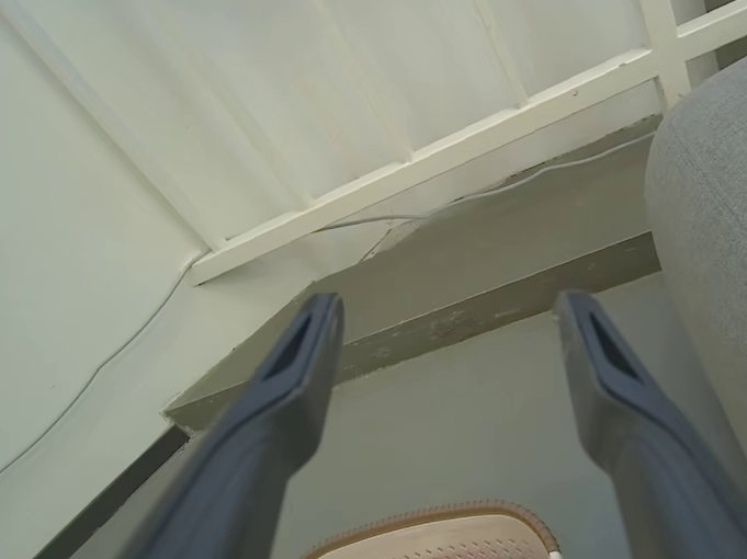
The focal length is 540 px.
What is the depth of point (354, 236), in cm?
117.2
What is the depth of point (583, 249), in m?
0.778
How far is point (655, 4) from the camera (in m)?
0.705
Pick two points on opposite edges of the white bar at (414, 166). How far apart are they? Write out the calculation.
Real size ≈ 82.6 cm
Endpoints: (192, 267), (654, 59)
Size in the image = √((654 - 192)² + (267 - 59)²) = 507 px
